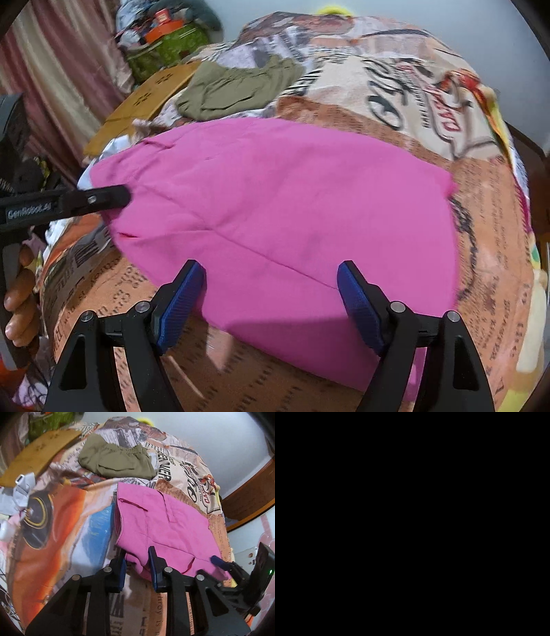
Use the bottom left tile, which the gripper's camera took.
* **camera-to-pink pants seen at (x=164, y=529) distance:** 15.7 cm.
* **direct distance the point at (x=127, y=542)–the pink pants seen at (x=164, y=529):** 7.1 cm.
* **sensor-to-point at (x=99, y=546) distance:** 14.0 cm.
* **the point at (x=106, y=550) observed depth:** 13.9 cm.
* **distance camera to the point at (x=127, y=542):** 11.0 cm.
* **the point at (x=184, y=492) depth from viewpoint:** 32.6 cm.
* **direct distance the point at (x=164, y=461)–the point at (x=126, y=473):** 18.1 cm.
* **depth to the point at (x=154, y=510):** 17.3 cm.
